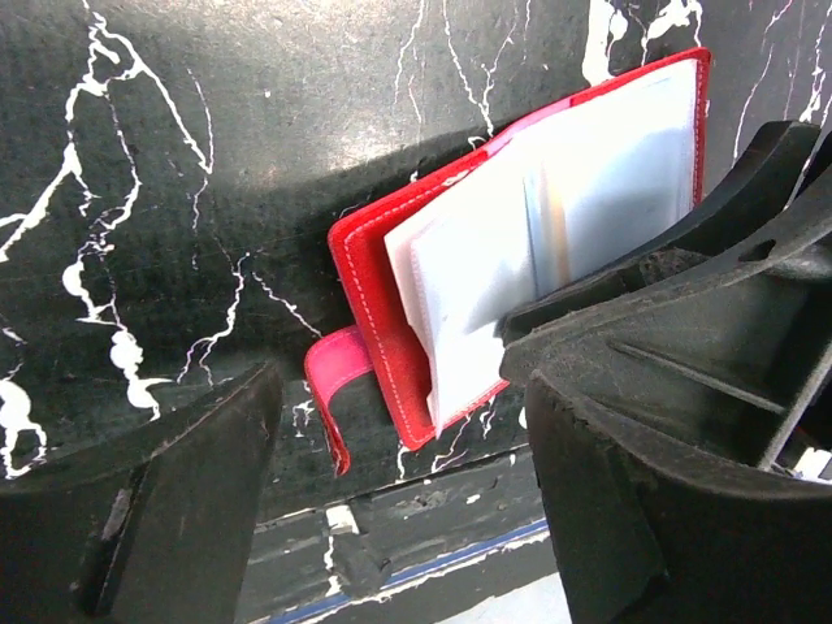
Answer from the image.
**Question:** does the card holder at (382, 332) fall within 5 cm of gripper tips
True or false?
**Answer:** true

